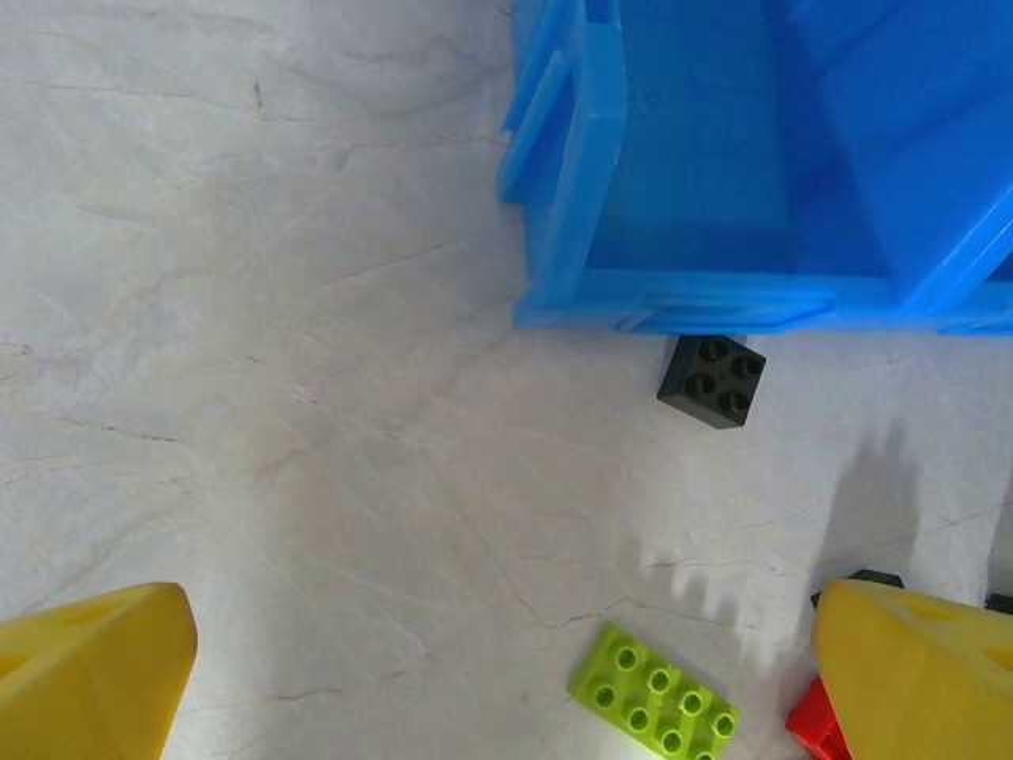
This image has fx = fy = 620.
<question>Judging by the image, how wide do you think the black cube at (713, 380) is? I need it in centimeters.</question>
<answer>3.6 cm</answer>
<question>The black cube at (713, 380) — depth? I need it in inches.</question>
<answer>9.8 in</answer>
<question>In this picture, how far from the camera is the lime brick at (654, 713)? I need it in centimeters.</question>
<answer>23.6 cm</answer>
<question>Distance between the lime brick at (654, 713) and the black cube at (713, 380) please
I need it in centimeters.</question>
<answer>13.1 cm</answer>
